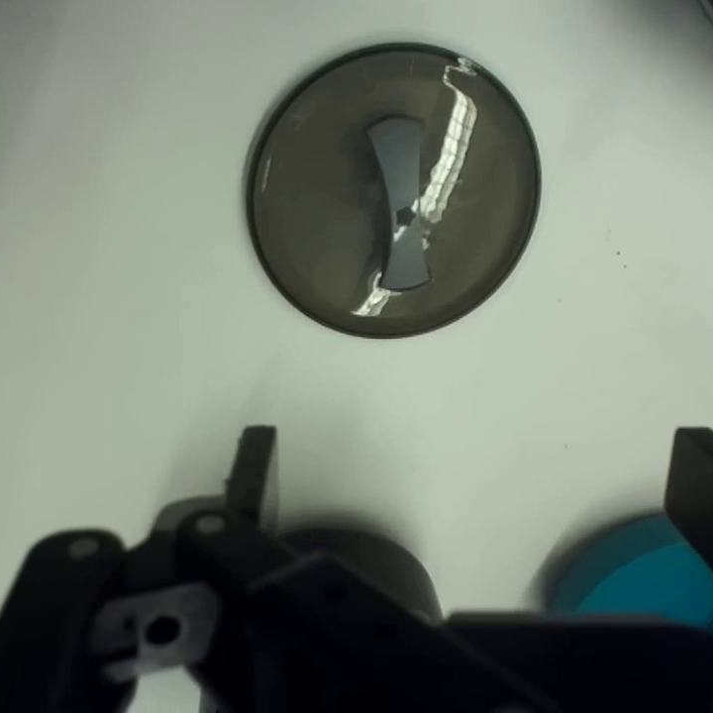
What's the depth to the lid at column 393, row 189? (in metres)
I'd estimate 0.270 m.

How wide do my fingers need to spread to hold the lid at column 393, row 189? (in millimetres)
My estimate is 113 mm.

